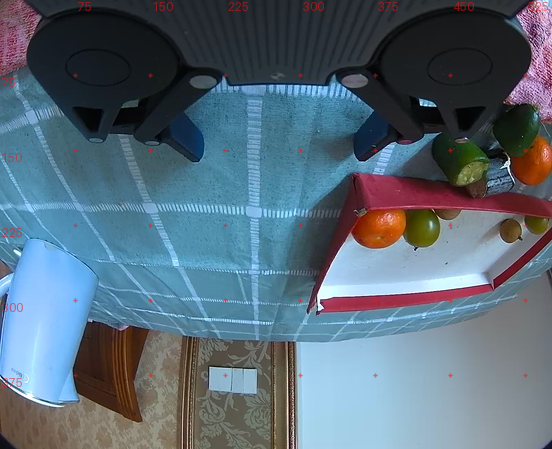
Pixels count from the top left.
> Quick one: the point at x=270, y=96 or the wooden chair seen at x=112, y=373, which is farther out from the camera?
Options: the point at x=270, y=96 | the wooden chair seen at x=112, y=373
the wooden chair seen at x=112, y=373
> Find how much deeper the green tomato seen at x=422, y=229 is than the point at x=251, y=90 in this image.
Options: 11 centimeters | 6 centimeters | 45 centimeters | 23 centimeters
6 centimeters
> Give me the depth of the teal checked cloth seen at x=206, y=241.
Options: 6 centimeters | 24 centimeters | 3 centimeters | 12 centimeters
24 centimeters
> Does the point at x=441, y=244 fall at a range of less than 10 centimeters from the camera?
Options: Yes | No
No
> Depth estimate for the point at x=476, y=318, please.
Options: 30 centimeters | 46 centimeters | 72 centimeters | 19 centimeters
72 centimeters
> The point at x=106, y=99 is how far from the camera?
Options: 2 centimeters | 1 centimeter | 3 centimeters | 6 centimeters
6 centimeters
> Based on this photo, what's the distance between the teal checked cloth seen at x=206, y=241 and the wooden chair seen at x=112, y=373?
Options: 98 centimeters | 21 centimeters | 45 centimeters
98 centimeters
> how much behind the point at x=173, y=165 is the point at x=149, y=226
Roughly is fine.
6 centimeters
